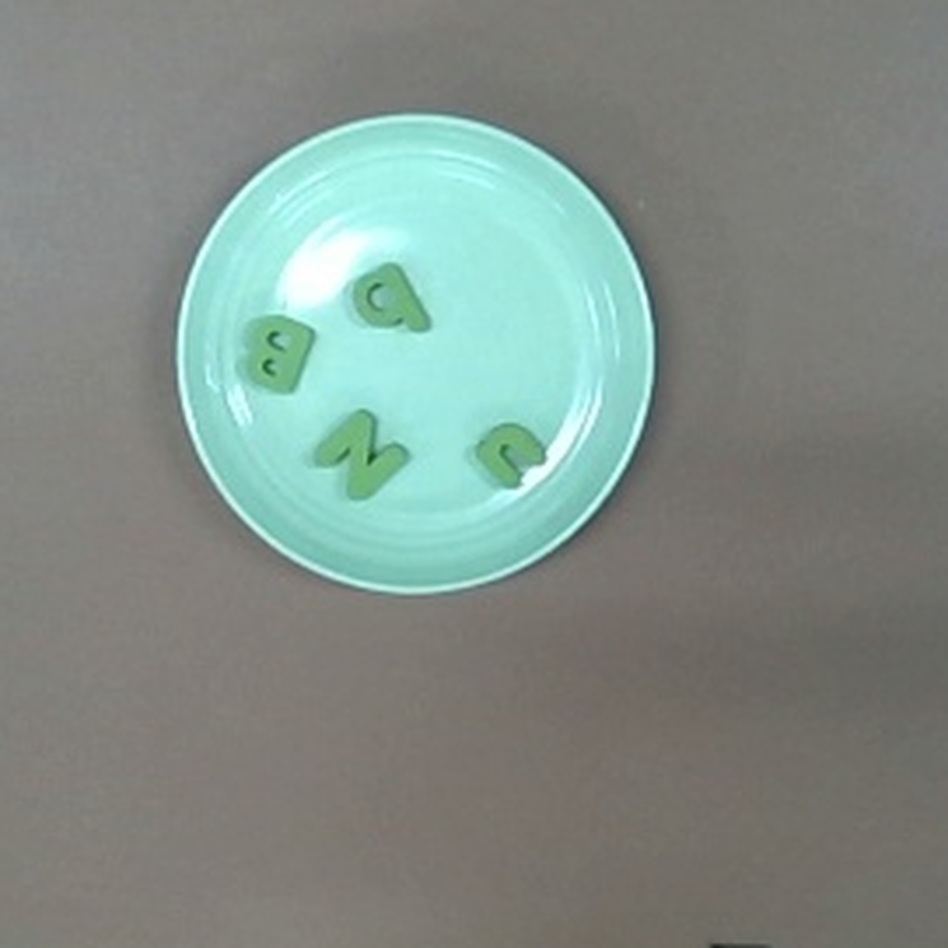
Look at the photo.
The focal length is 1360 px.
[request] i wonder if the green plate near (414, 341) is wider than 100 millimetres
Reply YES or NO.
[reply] YES.
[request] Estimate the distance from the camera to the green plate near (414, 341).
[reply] ~587 millimetres.
